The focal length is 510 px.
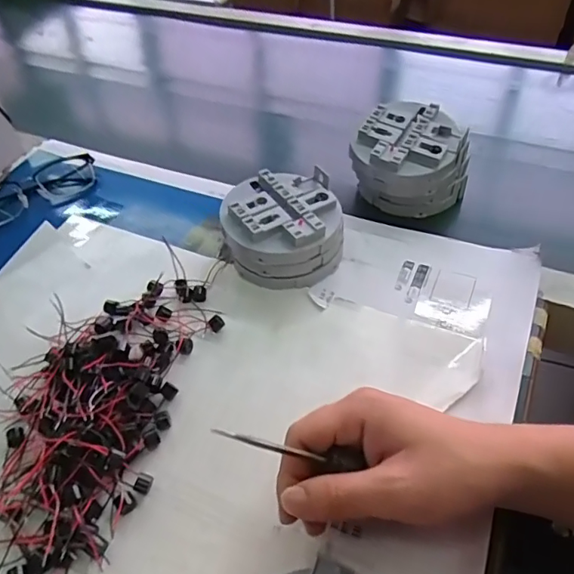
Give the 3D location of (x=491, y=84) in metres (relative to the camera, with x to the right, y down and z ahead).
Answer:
(0.279, -0.276, 0.692)

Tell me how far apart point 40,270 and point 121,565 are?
0.269 m

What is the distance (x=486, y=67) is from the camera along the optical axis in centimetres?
72.7

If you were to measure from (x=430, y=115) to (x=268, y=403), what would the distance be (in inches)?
12.39

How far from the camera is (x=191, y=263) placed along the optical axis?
0.464 meters

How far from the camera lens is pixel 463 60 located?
2.401 ft

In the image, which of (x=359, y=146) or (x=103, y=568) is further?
(x=359, y=146)

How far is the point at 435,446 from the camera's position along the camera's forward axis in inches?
10.20

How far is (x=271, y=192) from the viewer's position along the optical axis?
0.443 meters

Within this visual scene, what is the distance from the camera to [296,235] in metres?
0.405

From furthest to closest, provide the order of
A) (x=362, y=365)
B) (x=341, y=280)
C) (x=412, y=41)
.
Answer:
1. (x=412, y=41)
2. (x=341, y=280)
3. (x=362, y=365)

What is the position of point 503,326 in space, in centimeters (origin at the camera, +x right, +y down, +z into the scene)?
(16.9, 3.1, 39.5)

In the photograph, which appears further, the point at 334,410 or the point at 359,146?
the point at 359,146

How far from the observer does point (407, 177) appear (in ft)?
1.528

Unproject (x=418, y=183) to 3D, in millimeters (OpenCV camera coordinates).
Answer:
(121, -96, 470)

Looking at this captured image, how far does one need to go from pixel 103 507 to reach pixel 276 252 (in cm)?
21.7

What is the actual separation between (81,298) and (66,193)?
0.527 ft

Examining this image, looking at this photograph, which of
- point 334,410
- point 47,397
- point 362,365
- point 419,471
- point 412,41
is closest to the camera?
point 419,471

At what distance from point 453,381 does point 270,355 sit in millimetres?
139

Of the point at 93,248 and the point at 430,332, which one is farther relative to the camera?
the point at 93,248

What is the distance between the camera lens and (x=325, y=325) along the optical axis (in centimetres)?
41.2

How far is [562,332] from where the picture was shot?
1.412 ft

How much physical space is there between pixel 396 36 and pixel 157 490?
72.7 cm
